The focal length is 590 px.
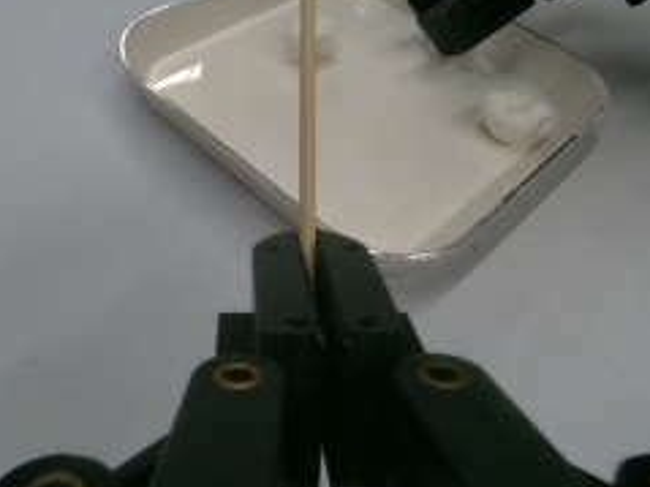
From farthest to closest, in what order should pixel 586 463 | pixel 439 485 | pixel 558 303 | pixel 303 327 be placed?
pixel 558 303 > pixel 586 463 > pixel 303 327 > pixel 439 485

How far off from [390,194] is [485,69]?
94mm

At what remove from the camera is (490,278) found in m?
0.199

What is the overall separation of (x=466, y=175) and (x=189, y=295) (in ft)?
0.369

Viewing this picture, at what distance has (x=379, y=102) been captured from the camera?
243mm

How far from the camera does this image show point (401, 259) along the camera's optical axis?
17.8 centimetres

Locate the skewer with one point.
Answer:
(308,85)

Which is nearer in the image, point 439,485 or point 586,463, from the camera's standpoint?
point 439,485

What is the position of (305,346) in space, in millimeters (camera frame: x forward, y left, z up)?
(78, 3, -14)

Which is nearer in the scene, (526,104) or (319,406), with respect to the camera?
(319,406)

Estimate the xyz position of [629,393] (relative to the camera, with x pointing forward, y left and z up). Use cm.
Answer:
(18.1, -8.6, -4.3)

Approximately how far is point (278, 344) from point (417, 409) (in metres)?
0.020

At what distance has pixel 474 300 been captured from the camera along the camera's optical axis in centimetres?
19.2

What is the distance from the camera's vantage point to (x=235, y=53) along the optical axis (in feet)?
0.814

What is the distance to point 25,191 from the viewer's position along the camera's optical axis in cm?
18.6

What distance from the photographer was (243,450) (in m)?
0.058

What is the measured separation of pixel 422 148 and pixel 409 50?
0.205 feet

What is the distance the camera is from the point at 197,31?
0.245 m
